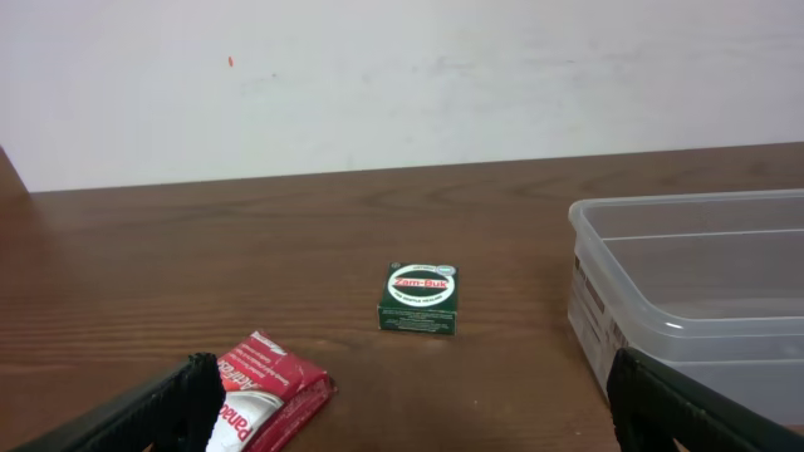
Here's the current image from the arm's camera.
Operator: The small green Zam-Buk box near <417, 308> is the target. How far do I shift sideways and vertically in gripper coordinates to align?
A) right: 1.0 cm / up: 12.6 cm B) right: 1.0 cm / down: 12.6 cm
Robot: B)
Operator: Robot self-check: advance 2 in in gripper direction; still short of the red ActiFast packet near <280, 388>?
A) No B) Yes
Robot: B)
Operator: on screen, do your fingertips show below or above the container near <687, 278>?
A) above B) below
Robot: B)
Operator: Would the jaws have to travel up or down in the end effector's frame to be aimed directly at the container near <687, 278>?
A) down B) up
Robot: A)
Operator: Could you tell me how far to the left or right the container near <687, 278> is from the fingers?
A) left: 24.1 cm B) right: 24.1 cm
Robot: B)
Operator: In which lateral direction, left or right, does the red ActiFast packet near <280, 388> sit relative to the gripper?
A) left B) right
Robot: A)
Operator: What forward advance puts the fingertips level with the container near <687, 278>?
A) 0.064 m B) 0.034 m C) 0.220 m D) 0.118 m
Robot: C)
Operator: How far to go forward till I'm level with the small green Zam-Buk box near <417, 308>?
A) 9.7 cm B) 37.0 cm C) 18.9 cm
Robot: C)
